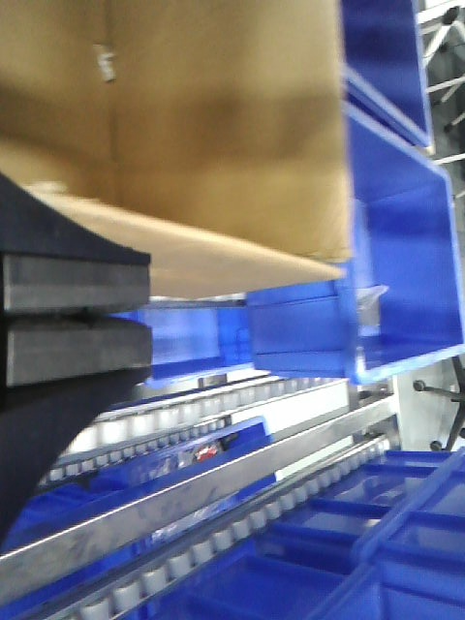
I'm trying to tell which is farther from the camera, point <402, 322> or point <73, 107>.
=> It would be point <402, 322>.
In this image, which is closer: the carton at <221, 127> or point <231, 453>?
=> That's the carton at <221, 127>.
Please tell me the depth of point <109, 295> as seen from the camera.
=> About 4.0 inches from the camera.
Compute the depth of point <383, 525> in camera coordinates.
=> Roughly 22.6 inches from the viewpoint.
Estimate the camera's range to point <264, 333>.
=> That's 25.1 inches.
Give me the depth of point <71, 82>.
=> It's 17.2 inches away.
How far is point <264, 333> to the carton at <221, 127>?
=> roughly 12.0 inches
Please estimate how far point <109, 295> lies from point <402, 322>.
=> ~34.4 inches
